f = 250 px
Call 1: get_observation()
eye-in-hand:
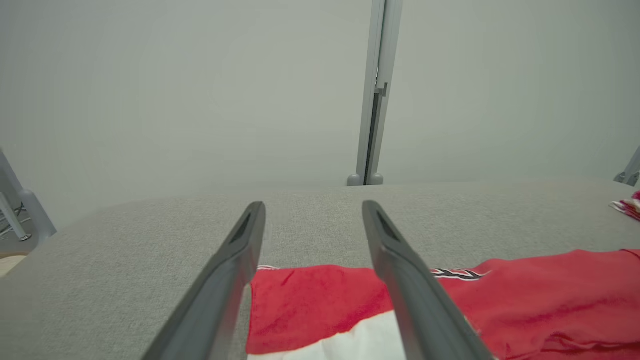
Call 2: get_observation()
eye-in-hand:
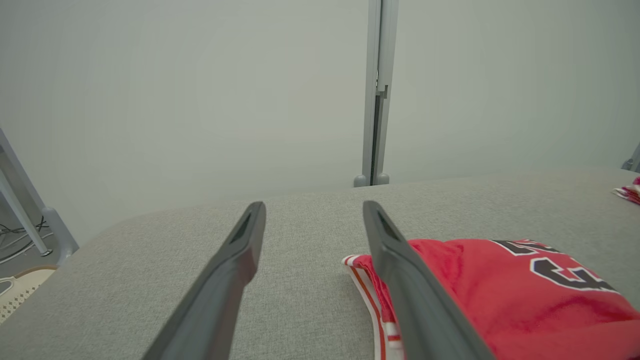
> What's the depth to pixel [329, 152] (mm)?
~752 millimeters
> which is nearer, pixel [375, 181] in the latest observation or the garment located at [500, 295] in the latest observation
the garment located at [500, 295] in the latest observation
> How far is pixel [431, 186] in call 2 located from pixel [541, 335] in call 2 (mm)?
~323 millimeters
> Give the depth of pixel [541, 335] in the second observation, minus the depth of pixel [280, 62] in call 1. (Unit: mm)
-454 millimeters
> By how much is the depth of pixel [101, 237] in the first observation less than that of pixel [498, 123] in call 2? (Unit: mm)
452 millimeters
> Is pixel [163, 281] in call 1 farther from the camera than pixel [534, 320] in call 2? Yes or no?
yes
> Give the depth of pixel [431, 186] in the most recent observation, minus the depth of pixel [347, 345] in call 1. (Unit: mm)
297 millimeters
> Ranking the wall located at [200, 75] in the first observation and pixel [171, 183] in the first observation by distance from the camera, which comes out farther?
pixel [171, 183] in the first observation
